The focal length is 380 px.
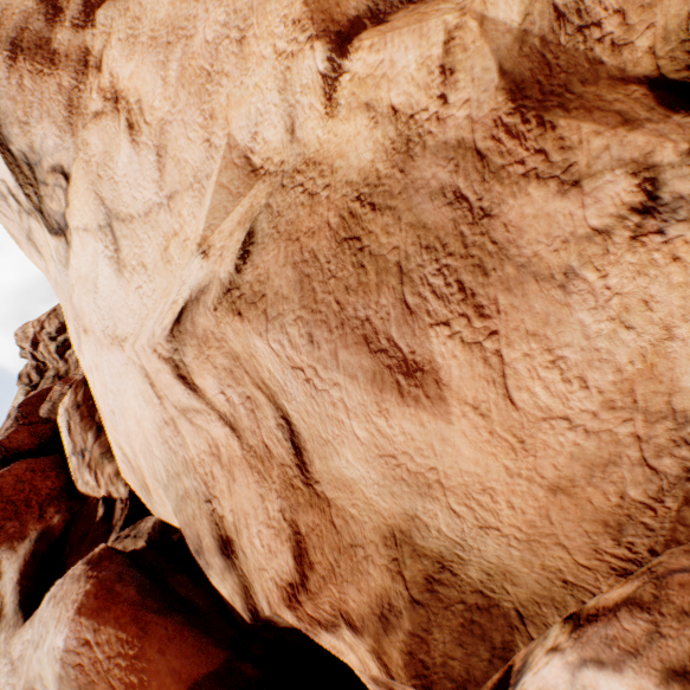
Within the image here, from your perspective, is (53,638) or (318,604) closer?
(318,604)

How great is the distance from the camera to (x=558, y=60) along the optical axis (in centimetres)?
246

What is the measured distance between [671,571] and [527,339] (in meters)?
1.47

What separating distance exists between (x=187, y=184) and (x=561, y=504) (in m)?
4.69

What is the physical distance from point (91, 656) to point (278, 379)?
158 inches

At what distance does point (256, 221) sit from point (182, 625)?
448 cm

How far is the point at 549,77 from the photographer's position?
2447mm

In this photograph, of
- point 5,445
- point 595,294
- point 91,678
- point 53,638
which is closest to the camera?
point 595,294

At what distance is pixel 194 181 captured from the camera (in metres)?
4.29

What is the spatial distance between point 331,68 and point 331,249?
1597 millimetres

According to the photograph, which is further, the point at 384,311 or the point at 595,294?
the point at 384,311

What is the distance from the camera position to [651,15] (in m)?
2.29

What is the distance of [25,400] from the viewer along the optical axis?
522 inches

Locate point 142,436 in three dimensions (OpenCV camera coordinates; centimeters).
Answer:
(-272, 122, 505)

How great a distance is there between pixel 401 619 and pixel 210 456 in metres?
2.24

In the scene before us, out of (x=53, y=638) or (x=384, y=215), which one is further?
(x=53, y=638)

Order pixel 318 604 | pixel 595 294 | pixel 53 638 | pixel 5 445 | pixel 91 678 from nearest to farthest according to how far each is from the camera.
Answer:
pixel 595 294, pixel 318 604, pixel 91 678, pixel 53 638, pixel 5 445

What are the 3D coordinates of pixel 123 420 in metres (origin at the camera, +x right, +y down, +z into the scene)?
(-3.20, 1.10, 5.45)

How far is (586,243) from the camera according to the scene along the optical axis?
213 cm

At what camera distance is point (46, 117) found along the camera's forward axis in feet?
20.0

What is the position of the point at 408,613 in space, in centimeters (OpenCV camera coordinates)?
(51, 214, 299)

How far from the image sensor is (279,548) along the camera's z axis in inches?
137

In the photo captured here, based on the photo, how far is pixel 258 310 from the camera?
9.83 ft
